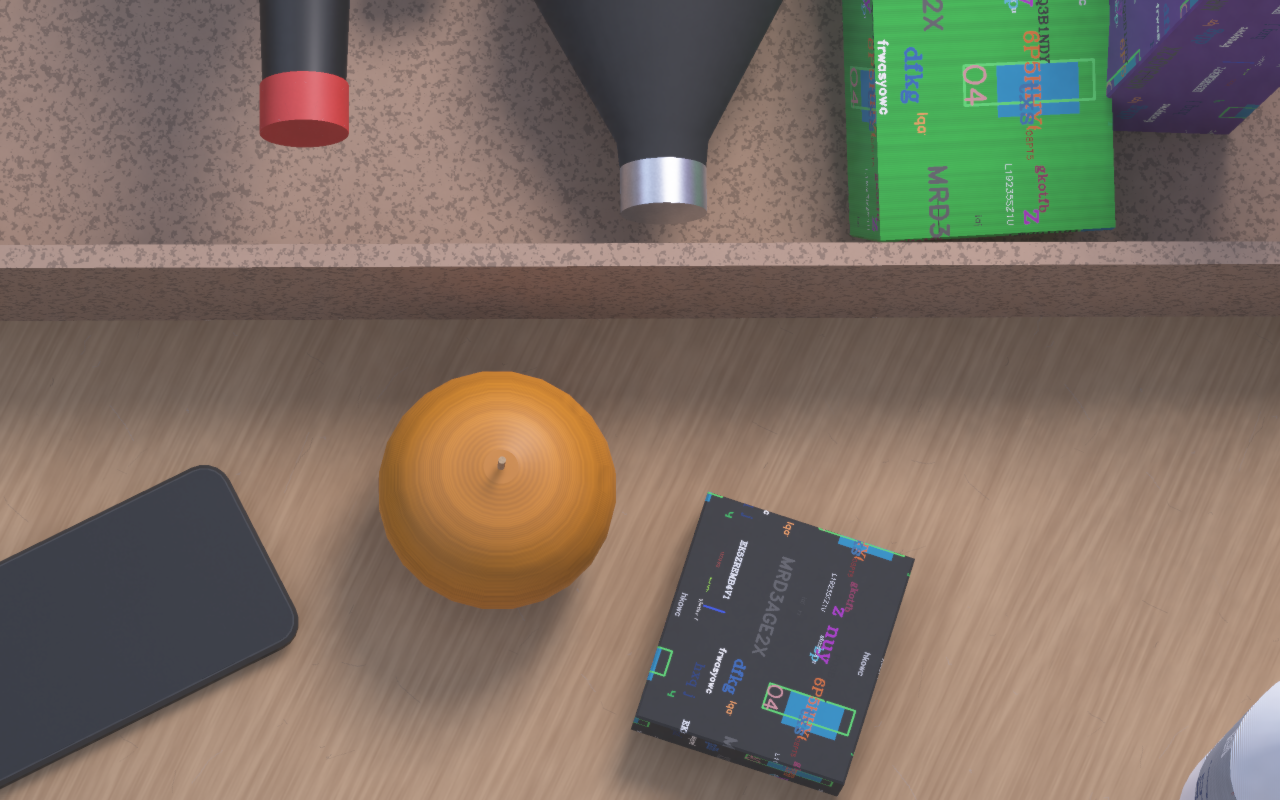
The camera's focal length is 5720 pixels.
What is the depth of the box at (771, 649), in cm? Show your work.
Real size ≈ 8.6 cm
Edge pixels: (735, 763), (812, 525)
Size in pixels = sqrt((812 - 735)^2 + (763 - 525)^2) = 250 px
Distance = focal length * real size / size in pixels = 5720 * 8.6 / 250 = 196.8 cm
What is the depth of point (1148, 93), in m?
1.985
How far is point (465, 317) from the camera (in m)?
2.009
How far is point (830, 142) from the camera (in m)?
2.030
